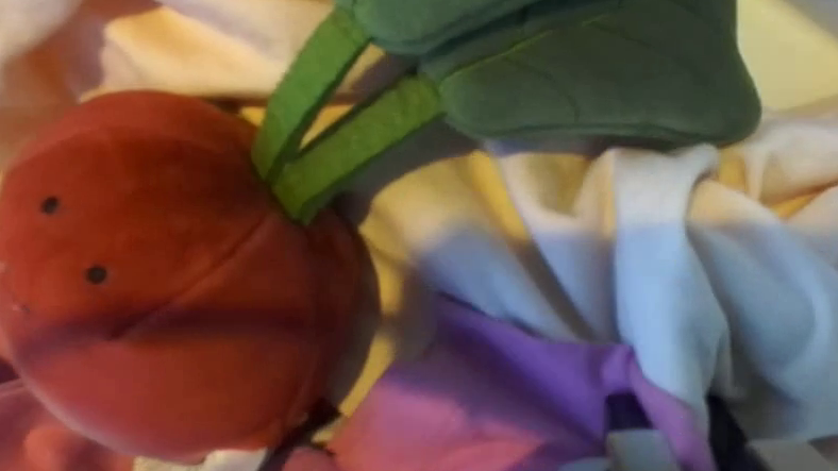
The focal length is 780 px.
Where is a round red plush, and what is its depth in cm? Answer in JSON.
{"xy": [176, 300], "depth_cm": 15.5}
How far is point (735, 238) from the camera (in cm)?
15.1
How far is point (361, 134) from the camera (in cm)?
15.7
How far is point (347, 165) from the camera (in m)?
0.16
